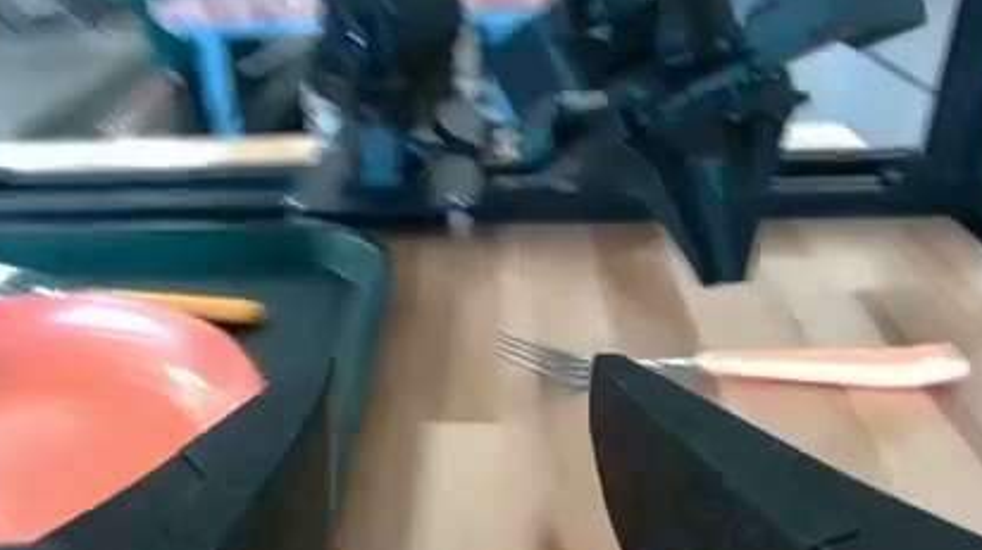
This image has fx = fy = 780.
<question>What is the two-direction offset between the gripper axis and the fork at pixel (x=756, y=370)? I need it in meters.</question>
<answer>Right: 0.156 m / down: 0.118 m</answer>
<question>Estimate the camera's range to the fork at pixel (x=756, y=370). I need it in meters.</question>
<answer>0.364 m</answer>
